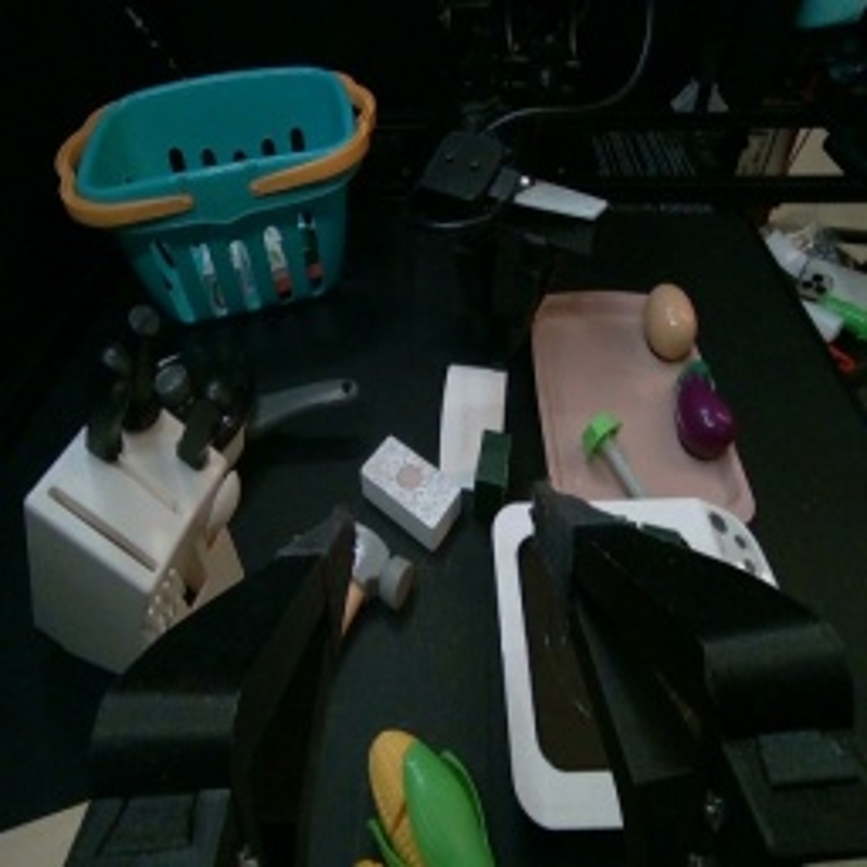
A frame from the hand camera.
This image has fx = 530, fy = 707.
If this photo were rotated 180 degrees, which side of the knife block located at column 120, row 509 would the eggplant be on: left or right?
(A) right (B) left
B

A rope from the camera is just long enough to reach the eggplant. Would it reach the knife block located at column 120, row 509 too?
(A) yes (B) no
A

If you read the photo like a line of Hebrew text, does the teal basket located at column 204, row 187 come after or before the middle?
(A) after (B) before
A

Suppose a laser rangefinder on the camera measures both. Which reflection returns sooner, the knife block located at column 120, row 509 or the egg located at column 675, row 320?
(A) the egg (B) the knife block
B

If the arm adds an item to the right end of the row formed by the egg located at column 675, row 320 and the knife block located at column 120, row 509, which one does it go next to, the egg located at column 675, row 320 or the knife block located at column 120, row 509?
(A) the egg (B) the knife block
A

To blur out the part of the tray located at column 594, row 357 for privacy, which half of the image can stay sharp, left or right?
(A) left (B) right
A

